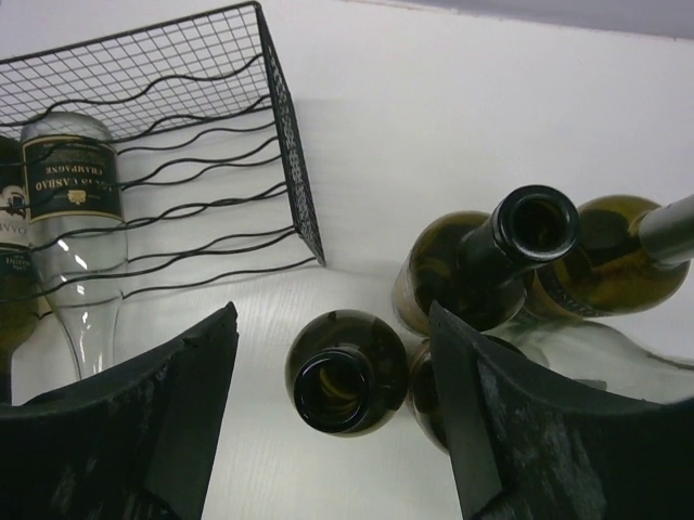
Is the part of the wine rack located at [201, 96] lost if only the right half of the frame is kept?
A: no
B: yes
B
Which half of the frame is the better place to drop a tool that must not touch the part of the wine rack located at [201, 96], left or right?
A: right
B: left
A
